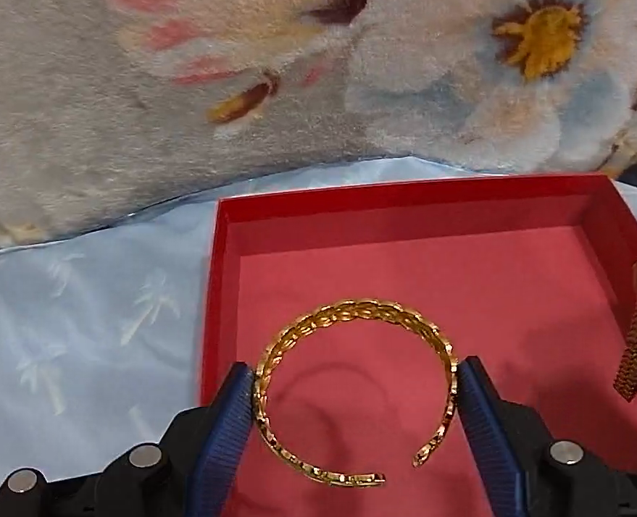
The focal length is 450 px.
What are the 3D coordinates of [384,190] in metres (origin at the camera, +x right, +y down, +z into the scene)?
(0.036, -0.038, 0.244)

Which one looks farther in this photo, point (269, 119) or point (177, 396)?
point (269, 119)

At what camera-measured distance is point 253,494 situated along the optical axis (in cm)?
18.6

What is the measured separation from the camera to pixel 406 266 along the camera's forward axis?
0.863 ft

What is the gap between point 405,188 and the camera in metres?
0.242

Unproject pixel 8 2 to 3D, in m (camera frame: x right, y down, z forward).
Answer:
(-0.196, -0.155, 0.191)

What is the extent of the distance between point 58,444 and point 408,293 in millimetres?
224

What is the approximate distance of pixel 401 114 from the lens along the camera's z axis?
28.9cm

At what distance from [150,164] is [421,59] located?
0.205m

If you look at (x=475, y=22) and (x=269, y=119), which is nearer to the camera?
(x=475, y=22)

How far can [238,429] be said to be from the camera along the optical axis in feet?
0.342

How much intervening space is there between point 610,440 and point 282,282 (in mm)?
207

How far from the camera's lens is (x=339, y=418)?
20.8 cm

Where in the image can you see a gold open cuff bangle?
[353, 321]

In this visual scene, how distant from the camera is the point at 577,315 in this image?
23.2 cm

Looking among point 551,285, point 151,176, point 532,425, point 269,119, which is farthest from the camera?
point 151,176

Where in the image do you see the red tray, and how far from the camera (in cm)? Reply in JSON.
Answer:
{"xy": [570, 216], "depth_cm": 26.5}

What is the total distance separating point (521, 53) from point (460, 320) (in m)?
0.173

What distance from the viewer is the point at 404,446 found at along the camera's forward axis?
196mm
